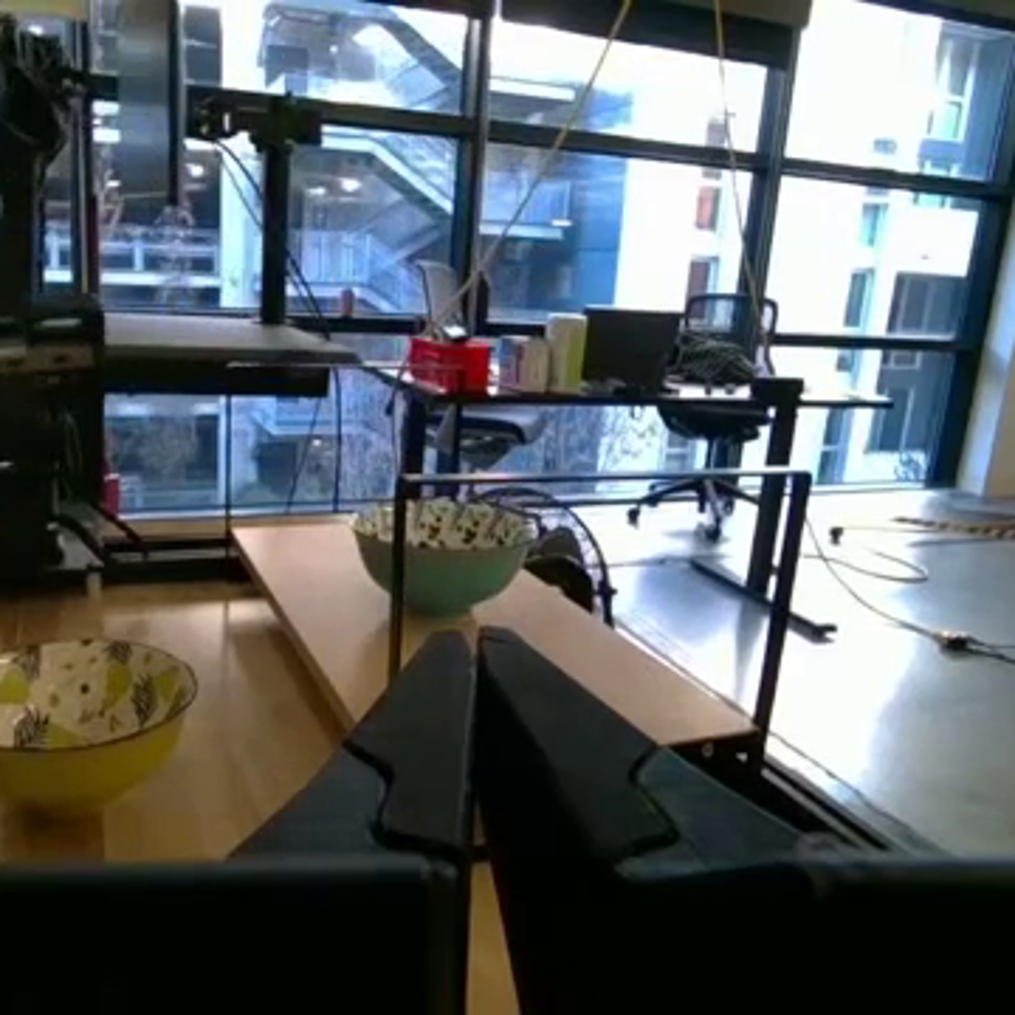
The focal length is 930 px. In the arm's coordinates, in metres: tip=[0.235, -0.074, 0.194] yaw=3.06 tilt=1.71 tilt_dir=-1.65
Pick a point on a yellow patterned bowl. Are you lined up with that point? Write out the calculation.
Yellow patterned bowl: at (57, 714)
Spot straight below the gripper: below the image
Gap right in the image ≈ -0.179 m
Gap up in the image ≈ 0.343 m
Image right, in the arm's axes = (cos(yaw), sin(yaw)) = (cos(3.06), sin(3.06)) = (-0.997, 0.082)
Image up, in the arm's axes = (-sin(yaw), cos(yaw)) = (-0.082, -0.997)
Move = gap right * image right + gap up * image up = -0.179 * (-0.997, 0.082) + 0.343 * (-0.082, -0.997) = (0.150, -0.357) m
Goal = tip + move = (0.235, -0.074) + (0.150, -0.357) = (0.385, -0.431) m
Distance to move = sqrt(0.150^2 + (-0.357)^2) = 0.387 m
Lined up (within 0.02 m)? 0.387 >= 0.02, so no
